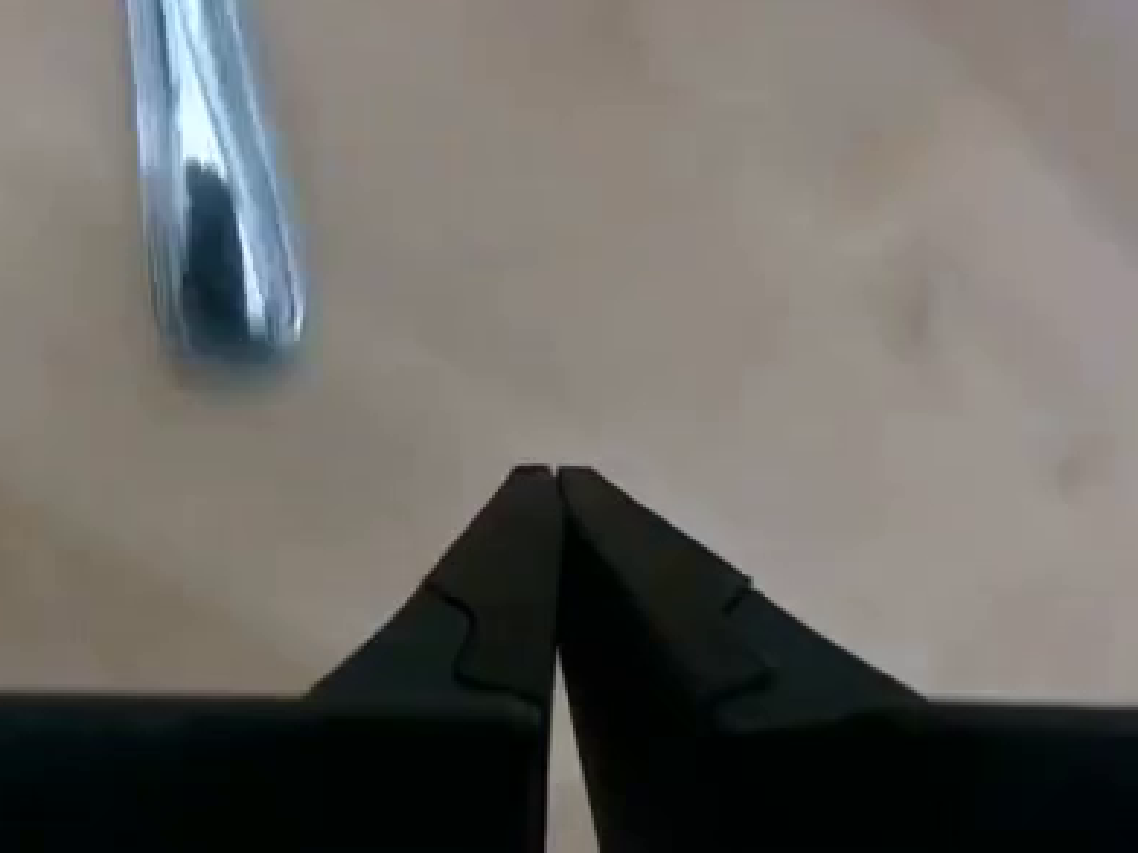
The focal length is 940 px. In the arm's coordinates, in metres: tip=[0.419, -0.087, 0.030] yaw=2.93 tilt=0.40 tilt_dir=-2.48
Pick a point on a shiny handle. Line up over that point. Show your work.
Shiny handle: at (213, 187)
Where the gripper would land: (471, 438)
Gap right in the picture ≈ -0.038 m
Gap up in the picture ≈ 0.037 m
Picture right, in the arm's axes = (cos(yaw), sin(yaw)) = (cos(2.93), sin(2.93)) = (-0.978, 0.210)
Picture up, in the arm's axes = (-sin(yaw), cos(yaw)) = (-0.210, -0.978)
Move = gap right × picture right + gap up × picture up = -0.038 × (-0.978, 0.210) + 0.037 × (-0.210, -0.978) = (0.029, -0.044) m
Target = tip + move = (0.419, -0.087) + (0.029, -0.044) = (0.448, -0.131) m
Distance to move = √(0.029² + (-0.044)²) = 0.053 m
Lined up before moving (within 0.02 m)? 0.053 ≥ 0.02, so no
